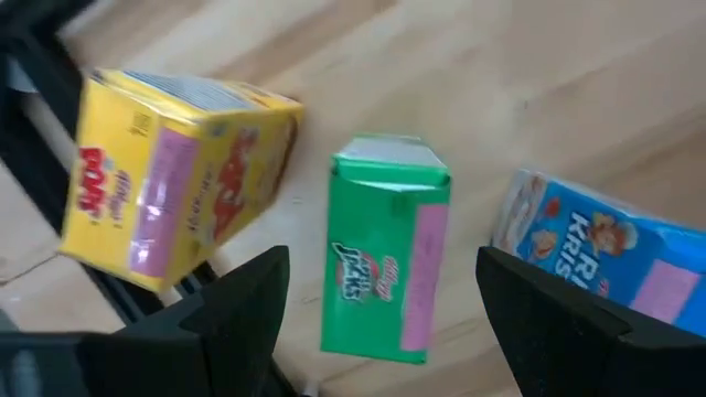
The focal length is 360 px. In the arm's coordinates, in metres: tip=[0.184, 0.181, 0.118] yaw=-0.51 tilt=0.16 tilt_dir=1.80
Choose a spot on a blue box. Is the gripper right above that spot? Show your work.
Blue box: at (623, 253)
Spot straight below the gripper: (388, 258)
Offset right in the image ≈ 0.080 m
Offset up in the image ≈ -0.002 m
Image right, in the arm's axes = (cos(yaw), sin(yaw)) = (cos(-0.51), sin(-0.51)) = (0.873, -0.488)
Image up, in the arm's axes = (-sin(yaw), cos(yaw)) = (0.488, 0.873)
Move = offset right × image right + offset up × image up = 0.080 × (0.873, -0.488) + (-0.002) × (0.488, 0.873) = (0.069, -0.041) m
Goal = tip + move = (0.184, 0.181) + (0.069, -0.041) = (0.253, 0.140) m
Distance to move = √(0.069² + (-0.041)²) = 0.080 m
Lined up (within 0.02 m)? 0.080 ≥ 0.02, so no
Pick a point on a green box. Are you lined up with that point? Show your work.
Green box: at (391, 176)
Spot straight below the gripper: (388, 258)
Offset right in the image ≈ 0.001 m
Offset up in the image ≈ 0.026 m
Image right, in the arm's axes = (cos(yaw), sin(yaw)) = (cos(-0.51), sin(-0.51)) = (0.873, -0.488)
Image up, in the arm's axes = (-sin(yaw), cos(yaw)) = (0.488, 0.873)
Move = offset right × image right + offset up × image up = 0.001 × (0.873, -0.488) + 0.026 × (0.488, 0.873) = (0.014, 0.022) m
Goal = tip + move = (0.184, 0.181) + (0.014, 0.022) = (0.198, 0.203) m
Distance to move = √(0.014² + 0.022²) = 0.026 m
Lined up (within 0.02 m)? 0.026 ≥ 0.02, so no
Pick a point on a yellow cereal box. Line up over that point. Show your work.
Yellow cereal box: at (188, 137)
Spot straight below the gripper: (388, 258)
Offset right in the image ≈ -0.067 m
Offset up in the image ≈ 0.037 m
Image right, in the arm's axes = (cos(yaw), sin(yaw)) = (cos(-0.51), sin(-0.51)) = (0.873, -0.488)
Image up, in the arm's axes = (-sin(yaw), cos(yaw)) = (0.488, 0.873)
Move = offset right × image right + offset up × image up = -0.067 × (0.873, -0.488) + 0.037 × (0.488, 0.873) = (-0.040, 0.065) m
Goal = tip + move = (0.184, 0.181) + (-0.040, 0.065) = (0.144, 0.246) m
Distance to move = √((-0.040)² + 0.065²) = 0.076 m
Already lined up (within 0.02 m)? 0.076 ≥ 0.02, so no
